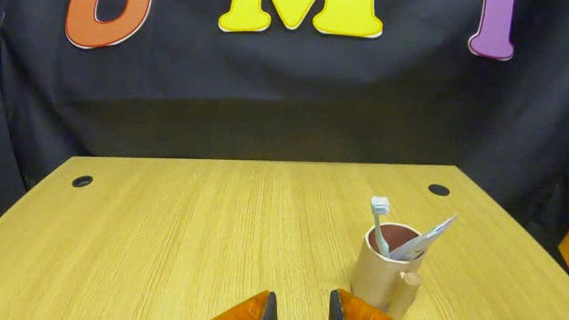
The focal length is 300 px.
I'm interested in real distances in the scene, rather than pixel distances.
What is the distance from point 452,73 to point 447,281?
446 mm

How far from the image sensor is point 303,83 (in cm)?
49.7

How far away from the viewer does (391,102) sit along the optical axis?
0.532 m

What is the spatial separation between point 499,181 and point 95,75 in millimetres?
897

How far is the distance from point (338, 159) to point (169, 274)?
422 mm

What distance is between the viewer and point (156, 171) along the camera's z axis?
540 mm

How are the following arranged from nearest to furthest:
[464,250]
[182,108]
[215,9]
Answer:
[464,250], [215,9], [182,108]

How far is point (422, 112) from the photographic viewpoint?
54.0 centimetres

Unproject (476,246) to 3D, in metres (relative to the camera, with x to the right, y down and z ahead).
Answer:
(0.288, 0.145, 0.354)

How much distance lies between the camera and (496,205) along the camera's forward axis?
18.42 inches

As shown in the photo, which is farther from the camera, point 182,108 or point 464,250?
point 182,108

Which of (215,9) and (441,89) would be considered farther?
(441,89)

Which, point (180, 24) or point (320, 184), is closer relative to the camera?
point (180, 24)

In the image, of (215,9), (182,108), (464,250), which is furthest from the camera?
(182,108)

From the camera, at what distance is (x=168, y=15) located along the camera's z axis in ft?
1.355

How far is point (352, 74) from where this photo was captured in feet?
1.628

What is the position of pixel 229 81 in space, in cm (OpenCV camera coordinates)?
(-9.6, -15.3, 48.2)

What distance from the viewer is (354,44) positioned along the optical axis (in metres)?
0.469

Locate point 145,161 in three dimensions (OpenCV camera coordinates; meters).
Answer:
(-0.301, -0.001, 0.584)

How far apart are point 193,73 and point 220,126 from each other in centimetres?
12.9

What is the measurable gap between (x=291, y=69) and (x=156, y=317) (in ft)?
1.503

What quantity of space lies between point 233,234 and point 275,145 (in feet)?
0.804

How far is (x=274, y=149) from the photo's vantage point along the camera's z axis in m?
0.578
